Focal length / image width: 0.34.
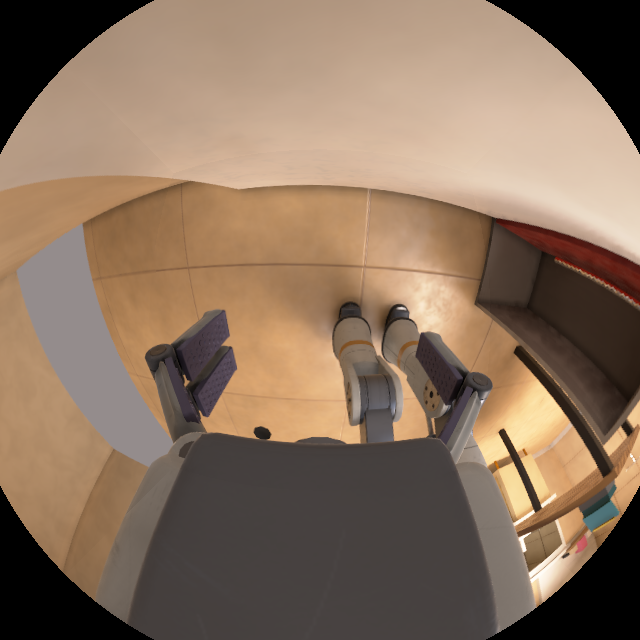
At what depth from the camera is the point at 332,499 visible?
1.5cm

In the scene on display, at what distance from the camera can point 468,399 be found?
71 mm

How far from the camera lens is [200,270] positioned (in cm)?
65.5

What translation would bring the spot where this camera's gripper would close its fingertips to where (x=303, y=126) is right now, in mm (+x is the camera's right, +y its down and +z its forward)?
(-17, -181, 2)

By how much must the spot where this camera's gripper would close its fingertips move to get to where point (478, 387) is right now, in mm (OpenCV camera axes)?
(67, 15, -57)

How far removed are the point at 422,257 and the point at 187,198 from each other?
78.8 cm

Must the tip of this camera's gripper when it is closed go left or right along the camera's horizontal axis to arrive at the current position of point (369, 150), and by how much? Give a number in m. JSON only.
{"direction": "right", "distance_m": 0.054}

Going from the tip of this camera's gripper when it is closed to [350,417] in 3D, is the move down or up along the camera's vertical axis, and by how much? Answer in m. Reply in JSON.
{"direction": "down", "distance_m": 0.152}

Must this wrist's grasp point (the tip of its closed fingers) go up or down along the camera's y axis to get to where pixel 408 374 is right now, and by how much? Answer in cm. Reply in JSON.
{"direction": "down", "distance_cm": 11.8}

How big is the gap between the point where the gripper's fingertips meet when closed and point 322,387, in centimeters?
80.4

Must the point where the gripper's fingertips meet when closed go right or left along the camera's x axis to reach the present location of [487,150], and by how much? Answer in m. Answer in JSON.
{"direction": "right", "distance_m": 0.142}

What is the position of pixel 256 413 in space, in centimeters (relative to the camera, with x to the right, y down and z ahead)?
(-32.0, 47.2, 99.5)

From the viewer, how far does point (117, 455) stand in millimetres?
1862

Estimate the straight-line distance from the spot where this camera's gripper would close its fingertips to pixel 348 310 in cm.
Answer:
55.2

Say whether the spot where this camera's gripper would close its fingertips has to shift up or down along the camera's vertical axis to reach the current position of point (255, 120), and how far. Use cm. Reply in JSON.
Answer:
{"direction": "up", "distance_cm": 17.1}

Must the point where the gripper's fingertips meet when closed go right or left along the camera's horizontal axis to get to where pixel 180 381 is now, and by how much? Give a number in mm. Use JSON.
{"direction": "left", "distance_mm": 52}

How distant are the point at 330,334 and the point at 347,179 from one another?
0.51 m

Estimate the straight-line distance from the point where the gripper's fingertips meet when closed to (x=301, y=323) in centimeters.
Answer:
61.6

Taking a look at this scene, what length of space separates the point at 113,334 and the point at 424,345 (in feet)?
4.51

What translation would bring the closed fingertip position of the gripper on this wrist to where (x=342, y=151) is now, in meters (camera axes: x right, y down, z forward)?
(0.024, -0.218, 0.075)
